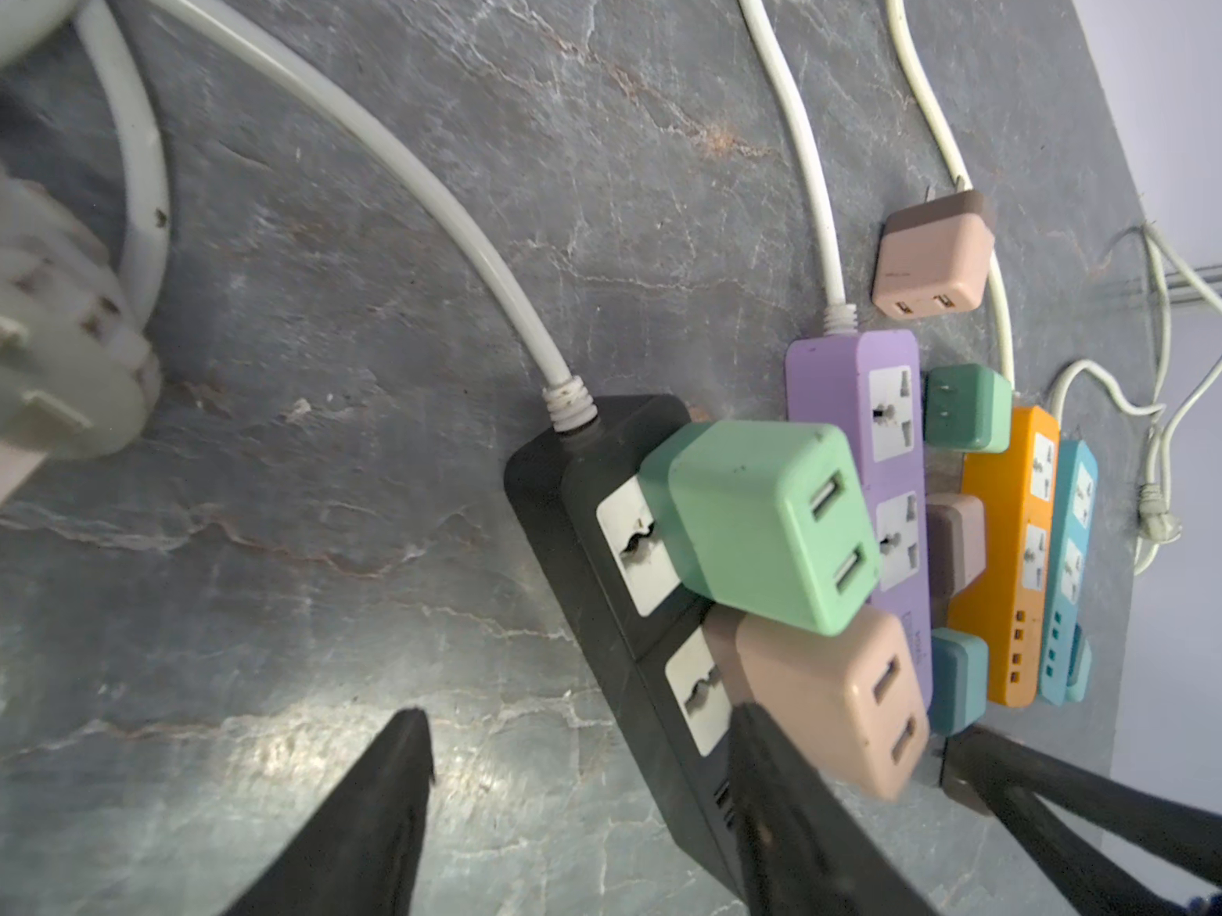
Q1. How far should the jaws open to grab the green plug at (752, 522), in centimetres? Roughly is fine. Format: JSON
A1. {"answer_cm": 5}

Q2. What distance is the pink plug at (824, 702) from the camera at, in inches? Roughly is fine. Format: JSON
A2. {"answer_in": 5}

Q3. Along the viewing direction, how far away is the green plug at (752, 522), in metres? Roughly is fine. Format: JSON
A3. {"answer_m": 0.11}

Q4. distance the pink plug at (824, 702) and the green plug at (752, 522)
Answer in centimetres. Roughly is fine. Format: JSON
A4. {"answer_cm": 5}

